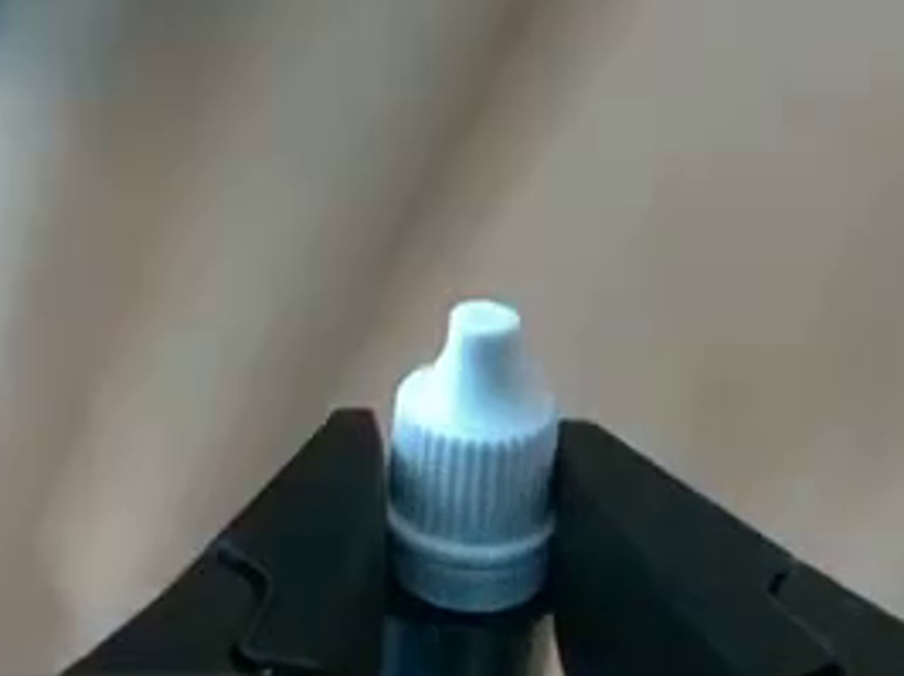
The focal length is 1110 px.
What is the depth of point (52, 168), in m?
0.209
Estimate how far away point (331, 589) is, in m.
0.070
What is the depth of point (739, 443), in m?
0.164
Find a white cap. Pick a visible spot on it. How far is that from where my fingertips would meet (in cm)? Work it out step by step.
Where the fingertips would meet: at (490, 478), depth ≈ 11.0 cm
White cap: at (474, 405), depth ≈ 8.8 cm
Forward = object depth - fingertip depth = 8.8 - 11.0 = -2.2 cm
Right of the fingertips ≈ -0.3 cm
Down from the fingertips ≈ -0.9 cm
Total distance = √(forward² + right² + down²) = √((-2.2)² + (-0.3)² + (-0.9)²) = 2.4 cm
